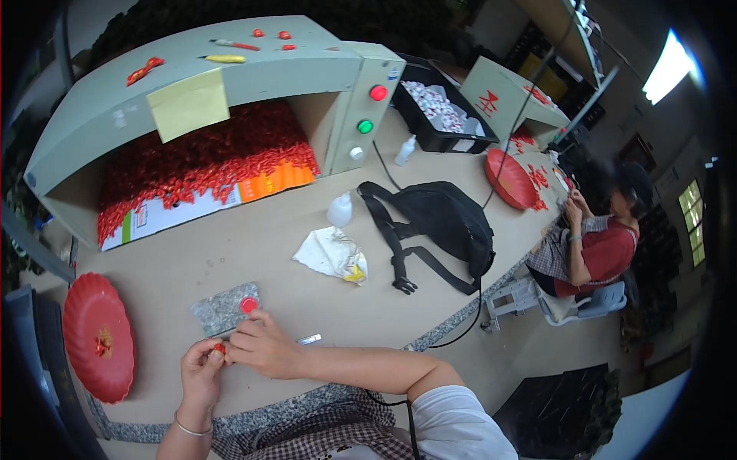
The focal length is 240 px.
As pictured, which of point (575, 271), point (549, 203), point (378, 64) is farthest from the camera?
point (549, 203)

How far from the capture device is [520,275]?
108.6 cm

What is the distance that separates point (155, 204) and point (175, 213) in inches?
2.41

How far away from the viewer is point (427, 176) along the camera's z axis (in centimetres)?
61.9

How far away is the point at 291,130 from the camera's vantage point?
0.53m

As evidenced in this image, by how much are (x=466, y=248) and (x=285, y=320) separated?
0.39 metres

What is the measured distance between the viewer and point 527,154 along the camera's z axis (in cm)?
105.6

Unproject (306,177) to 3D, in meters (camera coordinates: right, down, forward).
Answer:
(-0.113, -0.088, 0.489)

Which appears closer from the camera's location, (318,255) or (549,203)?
(318,255)

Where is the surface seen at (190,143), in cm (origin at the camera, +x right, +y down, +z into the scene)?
(-40.4, -17.9, 43.3)

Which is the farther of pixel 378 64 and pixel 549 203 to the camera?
pixel 549 203

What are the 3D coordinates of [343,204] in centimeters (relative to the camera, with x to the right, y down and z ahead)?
(-2.9, -2.6, 42.5)

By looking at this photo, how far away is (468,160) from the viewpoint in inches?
29.67

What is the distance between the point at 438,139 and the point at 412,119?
4.91 inches

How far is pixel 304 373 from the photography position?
268 millimetres

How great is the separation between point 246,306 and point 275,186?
24.8 centimetres

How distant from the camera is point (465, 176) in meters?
0.68

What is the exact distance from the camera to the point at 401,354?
0.32 metres

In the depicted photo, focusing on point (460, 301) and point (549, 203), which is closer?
point (460, 301)

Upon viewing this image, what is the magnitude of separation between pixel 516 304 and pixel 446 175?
3.282ft

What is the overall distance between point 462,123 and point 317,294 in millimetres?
855

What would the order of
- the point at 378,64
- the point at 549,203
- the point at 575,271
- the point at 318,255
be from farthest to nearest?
1. the point at 549,203
2. the point at 575,271
3. the point at 318,255
4. the point at 378,64

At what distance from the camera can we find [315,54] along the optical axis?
26.3cm
